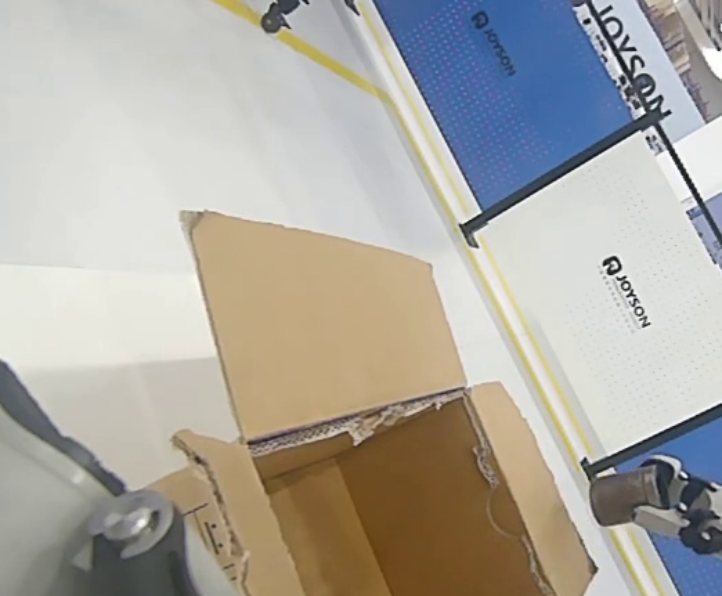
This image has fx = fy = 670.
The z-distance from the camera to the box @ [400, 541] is 2.1 ft.
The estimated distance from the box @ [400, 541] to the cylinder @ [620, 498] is 0.7 ft.
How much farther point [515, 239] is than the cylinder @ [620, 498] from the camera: 9.1 ft.
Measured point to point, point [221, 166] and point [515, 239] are 6.0 ft apart.
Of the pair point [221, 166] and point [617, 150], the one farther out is point [617, 150].
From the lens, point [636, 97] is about 10.3 ft away.
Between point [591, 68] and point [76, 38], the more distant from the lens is point [591, 68].
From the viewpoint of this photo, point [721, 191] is 16.7 ft away.
